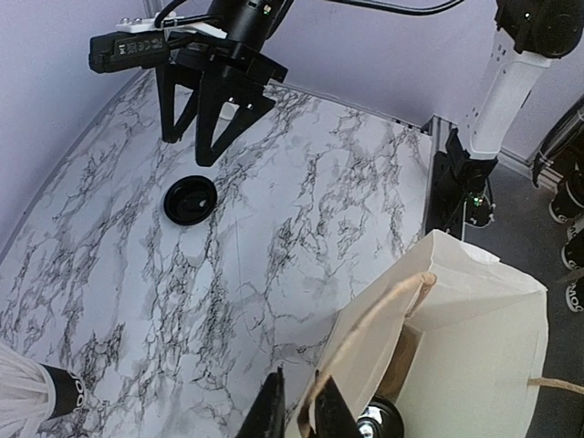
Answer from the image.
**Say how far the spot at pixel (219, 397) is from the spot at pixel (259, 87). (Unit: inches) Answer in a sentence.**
The straight-line distance between the spot at pixel (219, 397) and the spot at pixel (259, 87) is 14.7 in.

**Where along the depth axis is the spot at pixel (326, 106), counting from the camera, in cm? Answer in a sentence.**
In this image, the depth of the spot at pixel (326, 106) is roughly 61.4 cm.

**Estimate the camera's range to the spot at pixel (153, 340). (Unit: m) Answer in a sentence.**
The distance from the camera to the spot at pixel (153, 340) is 0.386 m.

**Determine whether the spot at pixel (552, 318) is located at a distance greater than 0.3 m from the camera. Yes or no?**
yes

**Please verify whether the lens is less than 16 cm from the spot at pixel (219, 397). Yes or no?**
no

